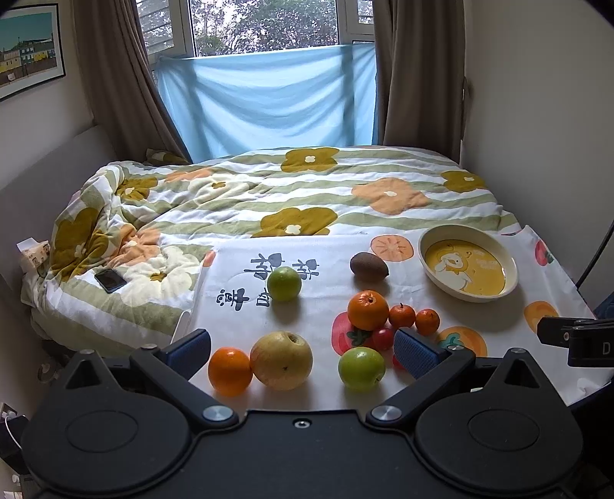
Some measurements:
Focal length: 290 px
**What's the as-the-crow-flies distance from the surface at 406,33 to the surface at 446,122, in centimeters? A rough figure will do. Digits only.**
57

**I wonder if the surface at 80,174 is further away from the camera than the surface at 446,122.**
no

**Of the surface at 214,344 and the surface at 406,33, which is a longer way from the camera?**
surface at 406,33

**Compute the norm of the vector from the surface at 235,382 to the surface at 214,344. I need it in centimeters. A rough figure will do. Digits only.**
10

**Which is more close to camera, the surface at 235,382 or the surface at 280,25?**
surface at 235,382

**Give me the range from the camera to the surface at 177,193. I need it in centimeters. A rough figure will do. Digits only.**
113

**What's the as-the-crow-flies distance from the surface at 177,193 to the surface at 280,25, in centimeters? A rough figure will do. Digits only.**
113

